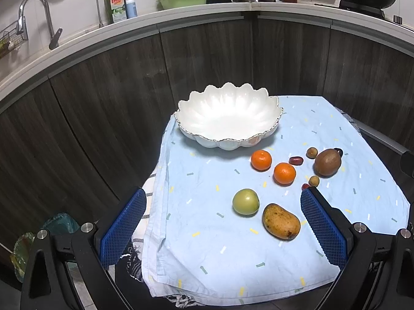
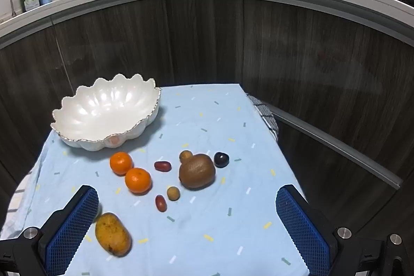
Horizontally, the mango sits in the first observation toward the right.
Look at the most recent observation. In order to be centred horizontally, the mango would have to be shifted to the right.
